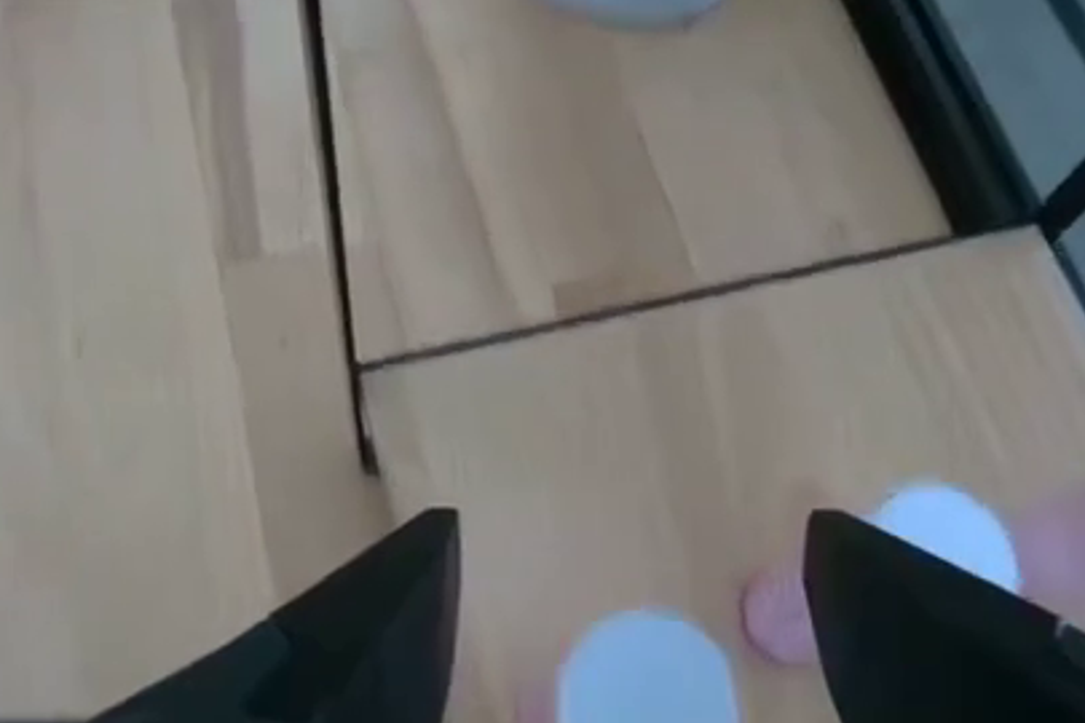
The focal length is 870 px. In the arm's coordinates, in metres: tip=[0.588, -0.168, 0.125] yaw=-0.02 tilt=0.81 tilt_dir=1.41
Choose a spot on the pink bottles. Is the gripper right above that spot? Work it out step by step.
Pink bottles: pixel (641, 702)
Going straight down, the gripper lands at: (543, 660)
Gap right in the picture ≈ 0.005 m
Gap up in the picture ≈ -0.016 m
Picture right, in the arm's axes = (cos(yaw), sin(yaw)) = (cos(-0.02), sin(-0.02)) = (1.000, -0.020)
Picture up, in the arm's axes = (-sin(yaw), cos(yaw)) = (0.020, 1.000)
Move = gap right * picture right + gap up * picture up = 0.005 * (1.000, -0.020) + (-0.016) * (0.020, 1.000) = (0.005, -0.016) m
Goal = tip + move = (0.588, -0.168) + (0.005, -0.016) = (0.593, -0.184) m
Length of the move = sqrt(0.005^2 + (-0.016)^2) = 0.017 m
Lined up (within 0.02 m)? 0.017 < 0.02, so yes
